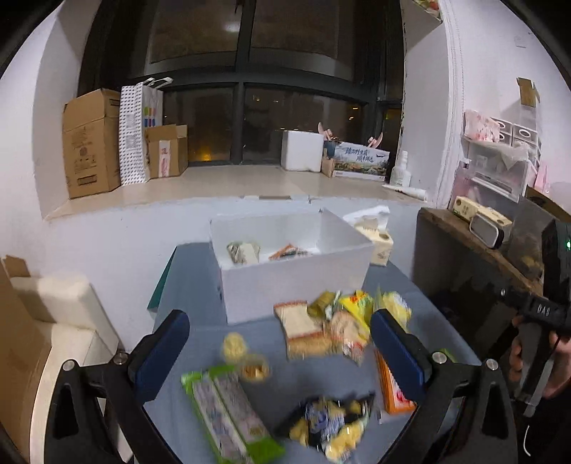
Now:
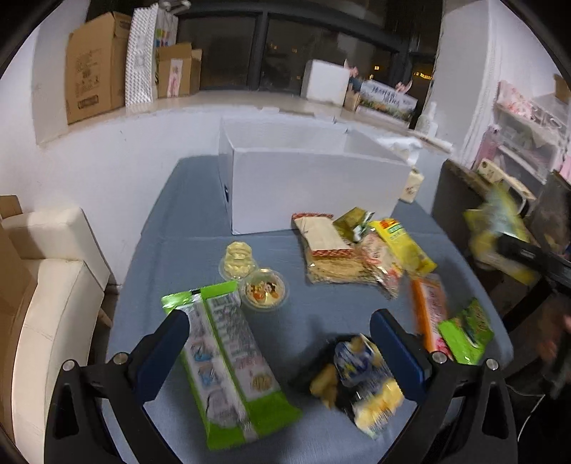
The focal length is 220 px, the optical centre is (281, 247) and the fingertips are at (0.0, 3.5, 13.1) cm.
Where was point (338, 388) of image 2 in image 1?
[308, 433]
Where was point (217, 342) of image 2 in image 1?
[223, 407]
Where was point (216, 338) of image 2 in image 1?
[222, 404]
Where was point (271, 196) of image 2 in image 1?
[254, 295]
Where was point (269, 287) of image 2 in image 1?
[258, 366]
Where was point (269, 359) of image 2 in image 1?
[261, 417]
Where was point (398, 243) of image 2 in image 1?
[365, 315]
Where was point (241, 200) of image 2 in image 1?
[231, 301]
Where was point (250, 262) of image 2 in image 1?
[243, 349]
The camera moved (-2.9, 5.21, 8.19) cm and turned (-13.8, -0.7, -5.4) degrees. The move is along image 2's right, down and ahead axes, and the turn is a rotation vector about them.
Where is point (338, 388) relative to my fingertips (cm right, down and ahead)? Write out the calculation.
Same point in image 1: (308, 433)
Lens distortion: too large to triangulate
Depth ≈ 13.9 cm
Right of the camera ≈ 4.4 cm
Down from the camera ≈ 10.8 cm
Offset = (right, down, depth) - fingertips = (4.4, 10.8, 13.9) - (0.0, 3.5, 13.1) = (4.4, 7.3, 0.8) cm
Is that point where the fingertips would close? no
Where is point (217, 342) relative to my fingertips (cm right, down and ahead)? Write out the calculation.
Same point in image 1: (223, 407)
Lens distortion: too large to triangulate
Depth ≈ 16.8 cm
Right of the camera ≈ -5.4 cm
Down from the camera ≈ 8.1 cm
Offset = (right, down, depth) - fingertips = (-5.4, 8.1, 16.8) - (0.0, 3.5, 13.1) = (-5.4, 4.6, 3.7) cm
Is that point where the fingertips would close? no
